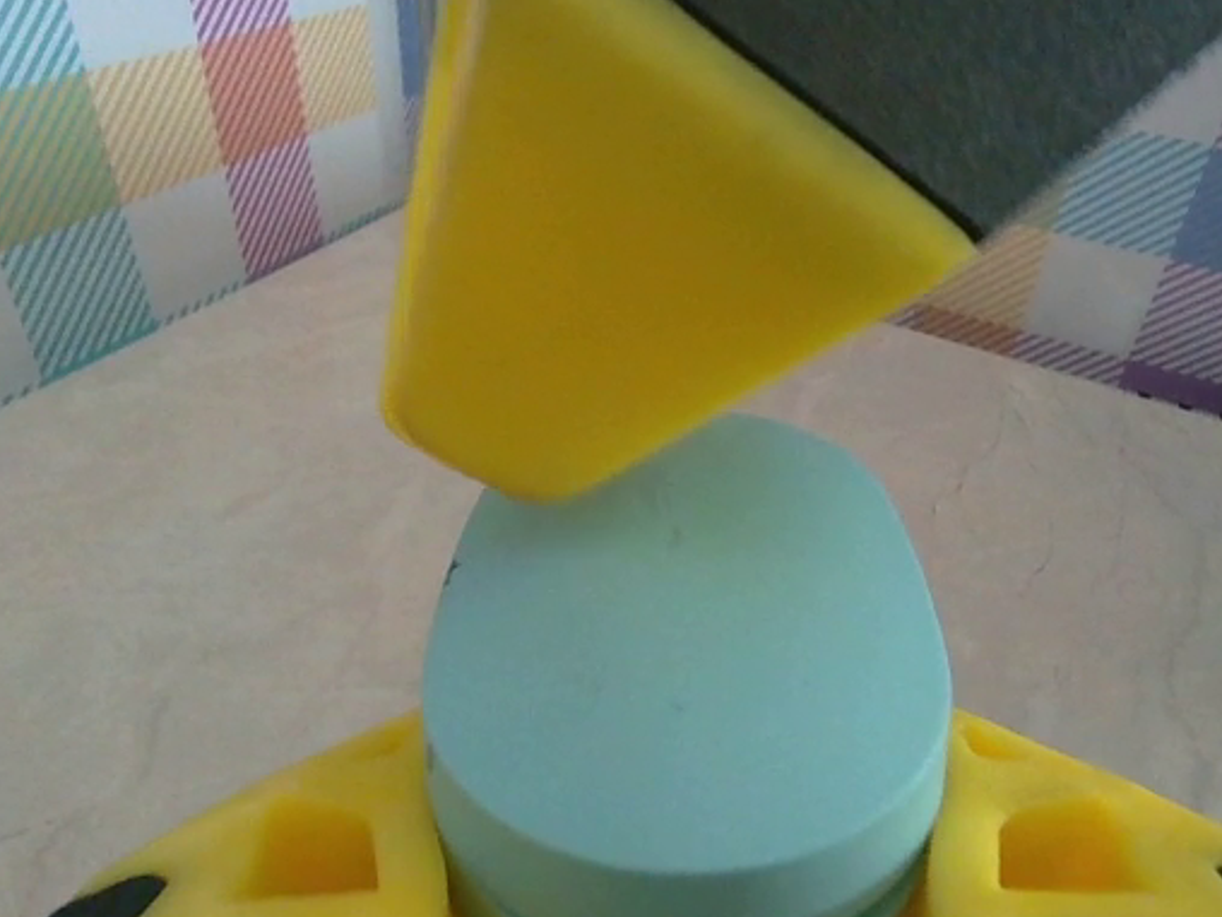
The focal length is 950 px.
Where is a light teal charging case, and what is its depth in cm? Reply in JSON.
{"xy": [689, 667], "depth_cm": 6.6}
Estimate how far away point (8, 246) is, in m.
0.563
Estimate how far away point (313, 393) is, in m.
0.601
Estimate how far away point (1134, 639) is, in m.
0.485
